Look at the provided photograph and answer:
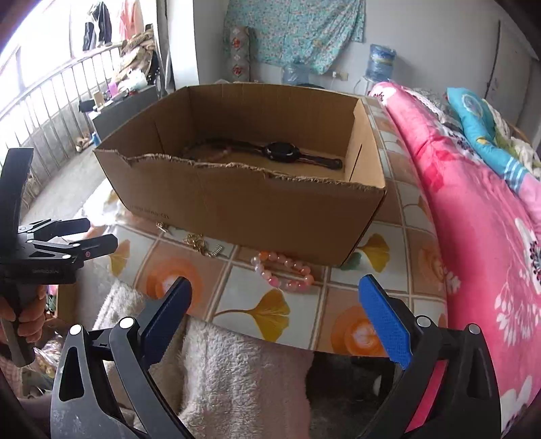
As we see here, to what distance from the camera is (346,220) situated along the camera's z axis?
0.148 meters

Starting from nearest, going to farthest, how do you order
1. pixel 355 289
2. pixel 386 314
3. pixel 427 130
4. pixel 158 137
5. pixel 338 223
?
pixel 386 314
pixel 338 223
pixel 355 289
pixel 158 137
pixel 427 130

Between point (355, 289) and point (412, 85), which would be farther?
point (412, 85)

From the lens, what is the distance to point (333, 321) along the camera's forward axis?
173 millimetres

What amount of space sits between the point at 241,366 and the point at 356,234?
0.156 metres

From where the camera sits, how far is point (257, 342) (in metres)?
0.171

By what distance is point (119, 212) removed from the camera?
0.246 meters

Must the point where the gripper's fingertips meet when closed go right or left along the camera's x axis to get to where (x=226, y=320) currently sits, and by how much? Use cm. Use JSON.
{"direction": "left", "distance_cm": 4.8}

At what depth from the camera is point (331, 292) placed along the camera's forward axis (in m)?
0.191

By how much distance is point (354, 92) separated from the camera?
1707 mm

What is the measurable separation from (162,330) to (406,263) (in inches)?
9.53

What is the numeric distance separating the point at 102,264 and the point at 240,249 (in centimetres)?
19.0

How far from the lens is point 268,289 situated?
0.633 ft

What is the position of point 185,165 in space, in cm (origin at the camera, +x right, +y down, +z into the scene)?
(-6.9, -4.3, 14.2)

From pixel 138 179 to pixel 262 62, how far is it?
2151 mm

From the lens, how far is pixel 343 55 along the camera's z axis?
143.1 centimetres

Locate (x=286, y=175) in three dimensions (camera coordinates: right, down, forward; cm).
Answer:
(0.6, -3.0, 13.2)

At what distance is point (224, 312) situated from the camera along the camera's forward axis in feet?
0.580

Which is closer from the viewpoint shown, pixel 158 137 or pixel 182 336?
pixel 182 336

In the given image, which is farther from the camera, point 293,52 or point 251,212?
point 293,52

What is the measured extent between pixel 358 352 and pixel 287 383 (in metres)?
0.077

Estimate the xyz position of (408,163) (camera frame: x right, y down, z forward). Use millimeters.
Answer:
(256, -114, 333)

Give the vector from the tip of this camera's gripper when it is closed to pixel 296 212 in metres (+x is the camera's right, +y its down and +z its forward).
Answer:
(0.013, -0.043, 0.026)

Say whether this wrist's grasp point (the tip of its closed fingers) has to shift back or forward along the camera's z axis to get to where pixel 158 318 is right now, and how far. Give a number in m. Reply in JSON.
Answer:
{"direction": "back", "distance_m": 0.061}

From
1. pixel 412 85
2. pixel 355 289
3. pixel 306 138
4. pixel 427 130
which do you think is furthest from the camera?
pixel 412 85

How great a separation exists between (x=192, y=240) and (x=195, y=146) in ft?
0.679

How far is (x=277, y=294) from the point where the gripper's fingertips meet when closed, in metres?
0.069
